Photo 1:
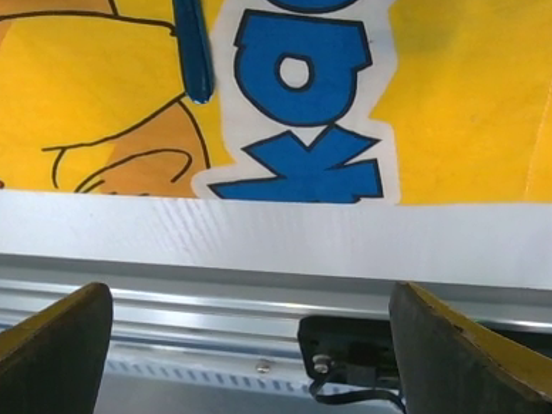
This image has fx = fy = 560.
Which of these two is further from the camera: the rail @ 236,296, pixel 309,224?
The rail @ 236,296.
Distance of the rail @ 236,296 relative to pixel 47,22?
18.3 cm.
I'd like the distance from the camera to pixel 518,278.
26.0 cm.
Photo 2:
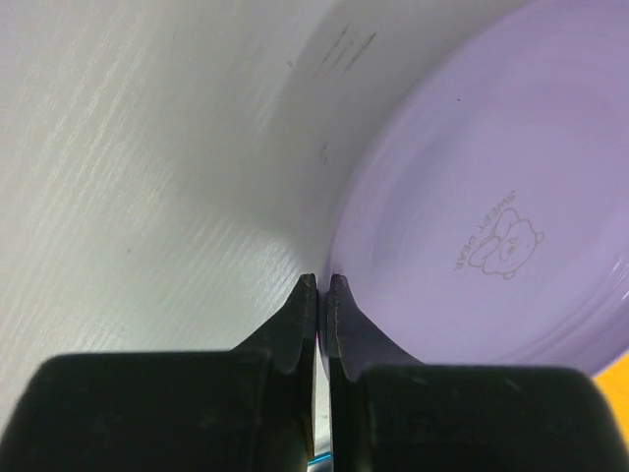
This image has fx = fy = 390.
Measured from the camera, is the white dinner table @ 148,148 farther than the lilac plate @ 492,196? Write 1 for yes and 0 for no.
0
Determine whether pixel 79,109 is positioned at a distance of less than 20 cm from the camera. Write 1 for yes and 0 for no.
1
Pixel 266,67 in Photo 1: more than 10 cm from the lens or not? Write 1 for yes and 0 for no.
1
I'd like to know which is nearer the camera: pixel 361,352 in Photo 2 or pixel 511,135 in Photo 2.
Pixel 361,352 in Photo 2.
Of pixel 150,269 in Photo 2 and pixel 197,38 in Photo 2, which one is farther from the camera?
Pixel 150,269 in Photo 2.
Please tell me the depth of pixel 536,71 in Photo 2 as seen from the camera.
13.6 cm.
